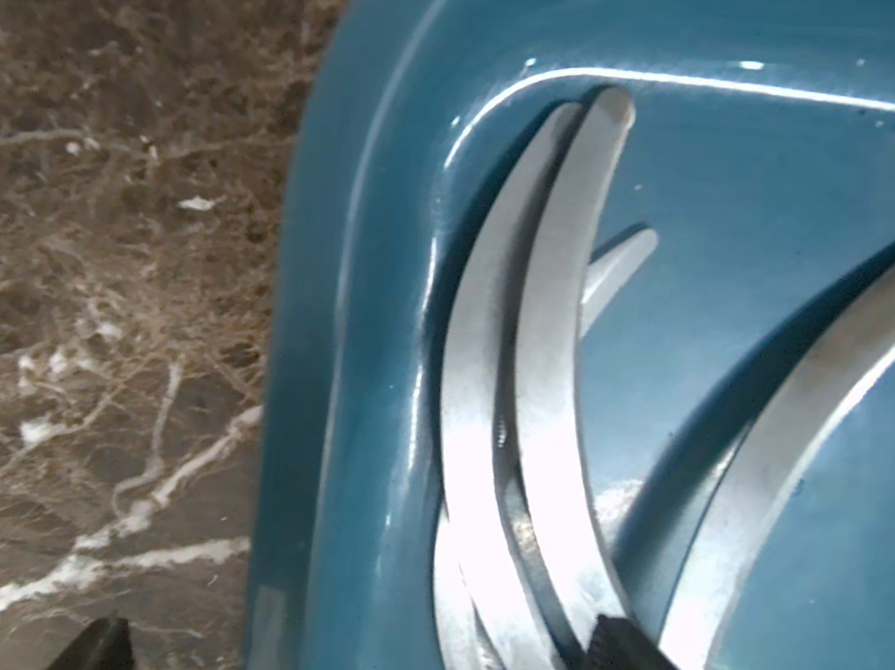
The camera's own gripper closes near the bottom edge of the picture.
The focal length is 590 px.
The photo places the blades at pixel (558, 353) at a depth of 5 in.
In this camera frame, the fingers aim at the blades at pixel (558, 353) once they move up.
